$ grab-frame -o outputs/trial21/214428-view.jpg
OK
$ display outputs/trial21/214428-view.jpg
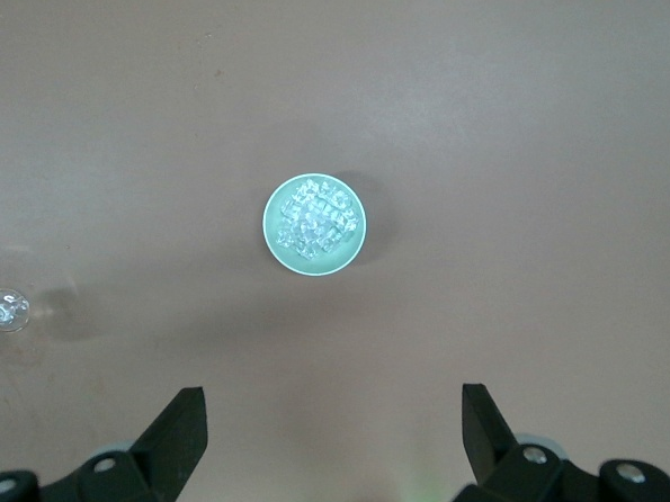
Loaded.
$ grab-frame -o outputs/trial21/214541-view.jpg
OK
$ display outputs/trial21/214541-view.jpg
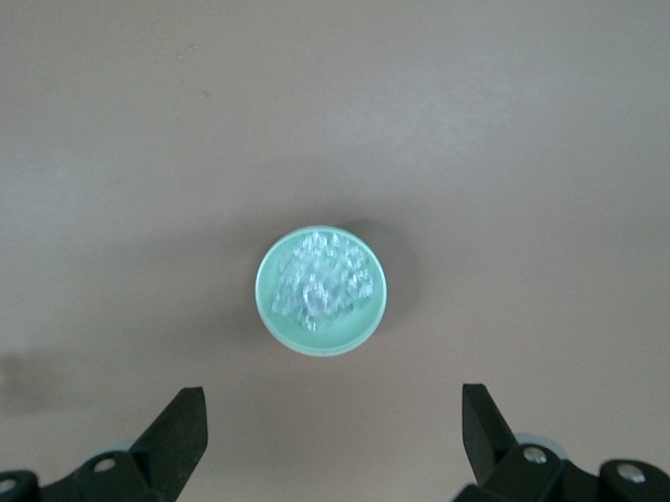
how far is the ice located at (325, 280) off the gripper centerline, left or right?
Left: 2.7 centimetres

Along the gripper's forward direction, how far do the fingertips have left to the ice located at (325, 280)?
30.8 centimetres

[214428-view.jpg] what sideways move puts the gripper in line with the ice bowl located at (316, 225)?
Left: 4.9 centimetres

